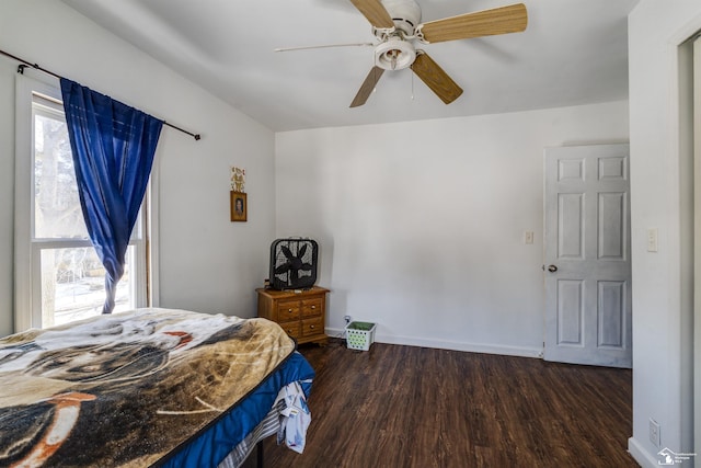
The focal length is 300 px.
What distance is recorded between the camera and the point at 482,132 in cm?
305

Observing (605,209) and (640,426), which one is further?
(605,209)

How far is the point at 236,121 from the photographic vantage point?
9.71 feet

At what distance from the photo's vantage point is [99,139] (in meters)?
1.71

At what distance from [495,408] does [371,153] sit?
2579 millimetres

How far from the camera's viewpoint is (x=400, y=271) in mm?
3287

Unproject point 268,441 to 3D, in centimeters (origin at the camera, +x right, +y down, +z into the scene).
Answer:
(-48, 121, 176)

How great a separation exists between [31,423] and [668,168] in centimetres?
237

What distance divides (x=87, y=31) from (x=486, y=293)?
3618 millimetres

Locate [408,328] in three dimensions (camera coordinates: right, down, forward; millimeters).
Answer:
(623, 1021, 3260)

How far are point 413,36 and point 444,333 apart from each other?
2.71 metres

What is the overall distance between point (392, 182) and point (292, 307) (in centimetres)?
169

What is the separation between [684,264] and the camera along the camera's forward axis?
131cm

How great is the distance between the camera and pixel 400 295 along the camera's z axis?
10.8 ft

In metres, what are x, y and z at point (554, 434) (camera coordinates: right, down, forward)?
(1.22, 1.20, 1.79)

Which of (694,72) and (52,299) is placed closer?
(694,72)

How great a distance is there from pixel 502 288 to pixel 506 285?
0.17ft

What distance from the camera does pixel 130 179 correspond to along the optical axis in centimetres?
188

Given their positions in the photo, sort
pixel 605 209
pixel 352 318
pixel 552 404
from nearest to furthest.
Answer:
pixel 552 404, pixel 605 209, pixel 352 318

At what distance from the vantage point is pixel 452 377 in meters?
2.51

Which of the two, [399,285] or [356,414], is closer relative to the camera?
[356,414]

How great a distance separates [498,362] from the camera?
9.22 ft

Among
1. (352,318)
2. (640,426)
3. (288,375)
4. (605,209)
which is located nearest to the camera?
(288,375)
